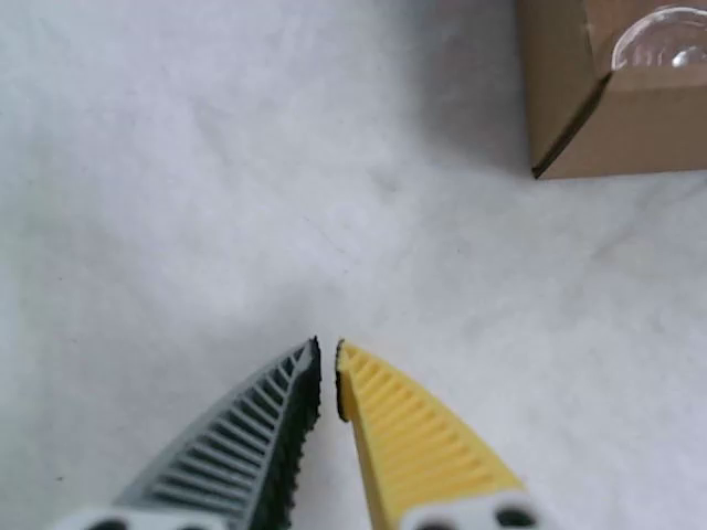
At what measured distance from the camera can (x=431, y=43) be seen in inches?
7.61

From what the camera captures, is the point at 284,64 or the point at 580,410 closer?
the point at 580,410

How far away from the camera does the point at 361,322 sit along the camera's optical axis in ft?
0.576

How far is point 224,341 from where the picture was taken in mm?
179

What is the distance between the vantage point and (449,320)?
0.173 meters

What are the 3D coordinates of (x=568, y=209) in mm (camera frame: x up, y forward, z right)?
(20, 177, 75)

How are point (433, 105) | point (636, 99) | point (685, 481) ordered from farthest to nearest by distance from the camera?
1. point (433, 105)
2. point (685, 481)
3. point (636, 99)

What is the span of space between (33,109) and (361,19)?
138 millimetres

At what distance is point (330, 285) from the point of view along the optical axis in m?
0.179

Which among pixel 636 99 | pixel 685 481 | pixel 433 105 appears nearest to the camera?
pixel 636 99

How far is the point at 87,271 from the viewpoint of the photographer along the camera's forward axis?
0.189 metres

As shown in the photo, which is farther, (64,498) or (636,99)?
(64,498)

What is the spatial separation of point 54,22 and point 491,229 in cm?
20.1

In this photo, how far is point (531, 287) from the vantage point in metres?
0.172

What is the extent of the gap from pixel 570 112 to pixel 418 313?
0.079m

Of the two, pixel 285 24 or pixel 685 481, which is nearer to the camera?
pixel 685 481

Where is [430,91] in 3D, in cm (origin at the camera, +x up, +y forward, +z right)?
(6.6, 19.0, 2.9)

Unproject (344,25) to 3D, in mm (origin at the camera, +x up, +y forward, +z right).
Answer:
(95, 197, -4)

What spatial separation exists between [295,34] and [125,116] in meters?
0.075

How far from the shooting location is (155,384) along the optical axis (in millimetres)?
179

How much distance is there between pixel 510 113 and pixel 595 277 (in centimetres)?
6.7

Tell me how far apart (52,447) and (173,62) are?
0.153 meters

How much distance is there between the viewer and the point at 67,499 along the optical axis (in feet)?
0.576
